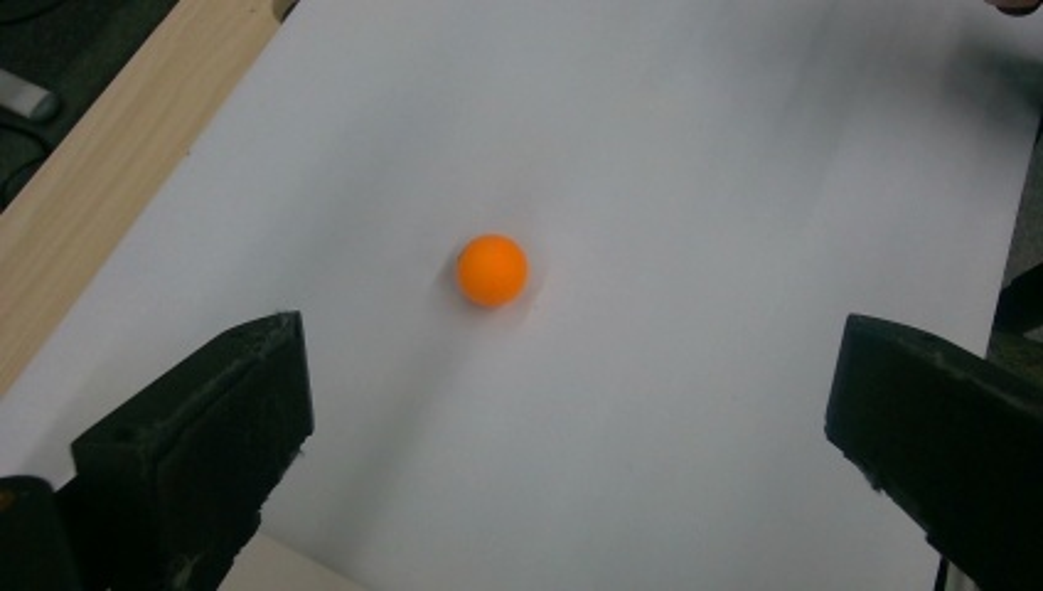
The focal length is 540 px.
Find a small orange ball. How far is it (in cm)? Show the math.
Pixel: (490, 264)
Opposite edges: (493, 235), (493, 306)
Span in pixels = 306 - 235 = 71 px
Actual span ≈ 3.9 cm
Depth = focal length · actual span / span in pixels = 540 · 3.9 / 71 = 29.7 cm
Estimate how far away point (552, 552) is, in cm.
28.8
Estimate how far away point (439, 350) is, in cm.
31.9
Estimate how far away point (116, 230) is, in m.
0.354
